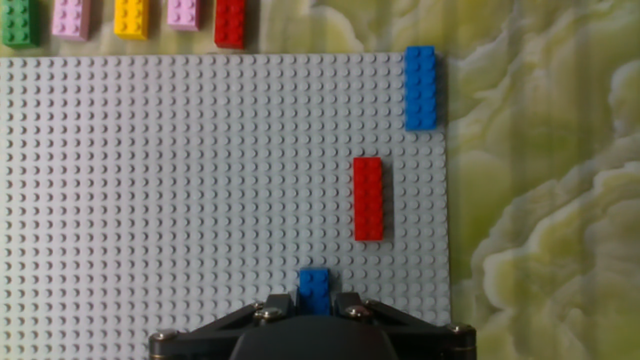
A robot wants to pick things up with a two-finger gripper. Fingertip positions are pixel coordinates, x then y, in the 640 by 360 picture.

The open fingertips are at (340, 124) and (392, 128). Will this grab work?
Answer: No

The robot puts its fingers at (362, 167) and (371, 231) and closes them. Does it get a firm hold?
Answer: No

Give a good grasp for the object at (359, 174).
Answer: [[335, 199], [399, 198]]

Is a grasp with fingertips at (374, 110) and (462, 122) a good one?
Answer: Yes

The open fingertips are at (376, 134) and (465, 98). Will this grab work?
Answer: Yes

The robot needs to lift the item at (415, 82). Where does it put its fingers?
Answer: [[385, 91], [450, 91]]

